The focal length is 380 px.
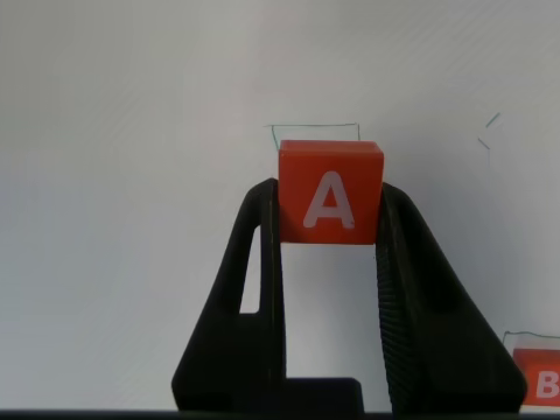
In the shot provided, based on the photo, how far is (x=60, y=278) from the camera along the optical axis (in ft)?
0.80

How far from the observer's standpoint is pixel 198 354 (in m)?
0.07

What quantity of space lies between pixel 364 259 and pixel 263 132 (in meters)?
0.10

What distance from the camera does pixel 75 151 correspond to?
22.6 centimetres

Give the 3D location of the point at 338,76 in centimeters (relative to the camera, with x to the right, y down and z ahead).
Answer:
(3.2, -7.3, 20.5)

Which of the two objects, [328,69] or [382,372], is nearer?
[328,69]

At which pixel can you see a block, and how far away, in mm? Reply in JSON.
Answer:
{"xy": [329, 191], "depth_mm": 109}

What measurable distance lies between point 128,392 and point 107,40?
223 mm

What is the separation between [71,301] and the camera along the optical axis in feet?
0.81

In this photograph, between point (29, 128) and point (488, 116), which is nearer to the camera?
point (488, 116)

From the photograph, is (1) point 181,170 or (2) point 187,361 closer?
(2) point 187,361

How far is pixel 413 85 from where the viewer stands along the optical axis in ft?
0.66

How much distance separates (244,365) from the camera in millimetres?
69

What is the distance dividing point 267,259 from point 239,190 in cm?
13.4

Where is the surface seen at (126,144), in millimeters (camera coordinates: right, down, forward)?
(-89, -39, 223)

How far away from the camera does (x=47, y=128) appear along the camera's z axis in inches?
8.84

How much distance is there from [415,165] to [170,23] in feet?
0.52

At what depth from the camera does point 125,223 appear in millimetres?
232
